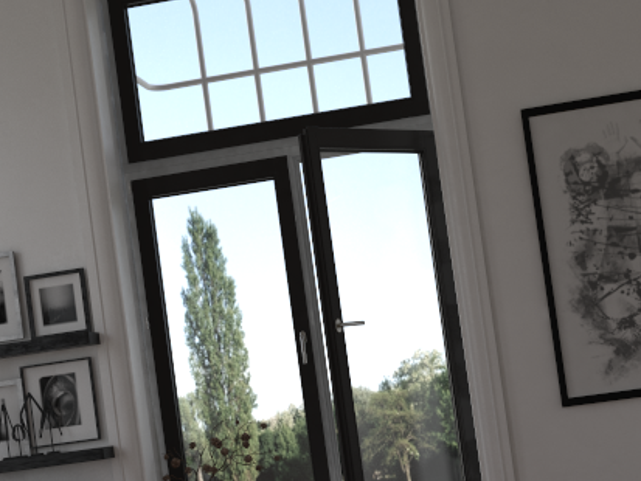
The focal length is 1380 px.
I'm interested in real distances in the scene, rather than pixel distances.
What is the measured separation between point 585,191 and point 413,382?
3.71 ft

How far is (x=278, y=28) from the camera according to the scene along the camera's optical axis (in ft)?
21.8

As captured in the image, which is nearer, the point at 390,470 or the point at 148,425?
the point at 390,470

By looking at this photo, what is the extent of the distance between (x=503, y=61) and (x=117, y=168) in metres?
1.90

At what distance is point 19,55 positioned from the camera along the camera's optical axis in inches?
259

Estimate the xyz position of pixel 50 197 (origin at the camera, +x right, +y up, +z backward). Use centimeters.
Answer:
(-125, 19, -647)

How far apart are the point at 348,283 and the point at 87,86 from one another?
1573mm

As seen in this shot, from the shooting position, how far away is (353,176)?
20.0 feet

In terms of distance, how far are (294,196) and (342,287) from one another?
0.74 m

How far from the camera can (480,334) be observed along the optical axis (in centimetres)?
603

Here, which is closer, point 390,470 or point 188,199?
point 390,470

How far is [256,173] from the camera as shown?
21.6 ft

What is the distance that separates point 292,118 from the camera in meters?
6.57

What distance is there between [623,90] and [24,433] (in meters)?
3.09

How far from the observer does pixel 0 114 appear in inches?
258

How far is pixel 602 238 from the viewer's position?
236 inches

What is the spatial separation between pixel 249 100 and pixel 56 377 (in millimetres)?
1595

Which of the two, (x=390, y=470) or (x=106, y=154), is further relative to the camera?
(x=106, y=154)

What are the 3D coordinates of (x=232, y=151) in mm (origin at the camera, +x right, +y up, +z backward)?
(-419, 421, -6614)

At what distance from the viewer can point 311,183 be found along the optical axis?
5.96 metres

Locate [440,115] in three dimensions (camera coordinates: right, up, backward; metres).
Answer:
(0.53, 0.55, -6.16)
